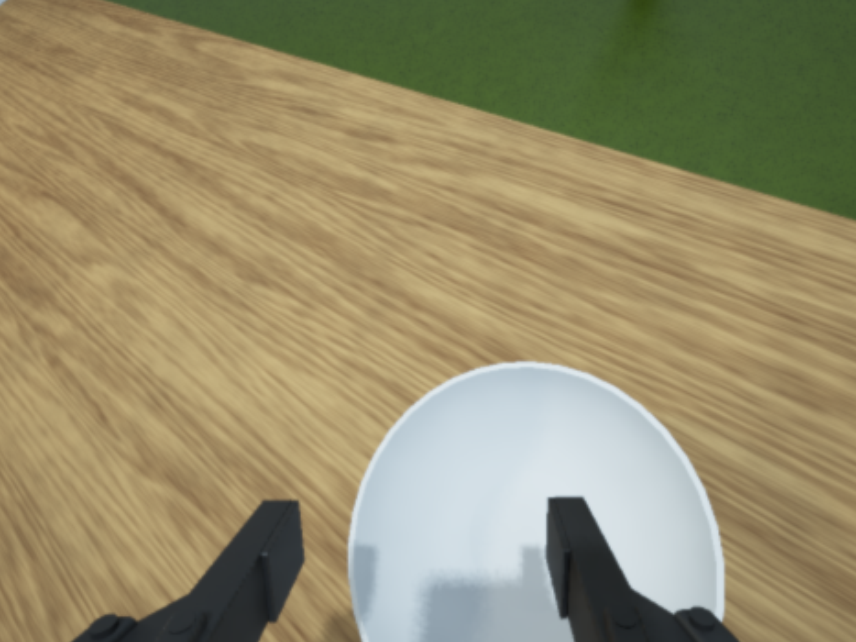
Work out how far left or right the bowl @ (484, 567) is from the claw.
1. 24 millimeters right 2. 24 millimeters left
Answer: 1
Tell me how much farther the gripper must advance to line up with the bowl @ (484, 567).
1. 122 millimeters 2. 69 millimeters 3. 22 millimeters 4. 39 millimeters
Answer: 1
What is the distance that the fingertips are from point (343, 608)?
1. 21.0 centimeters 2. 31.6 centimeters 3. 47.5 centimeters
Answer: 1
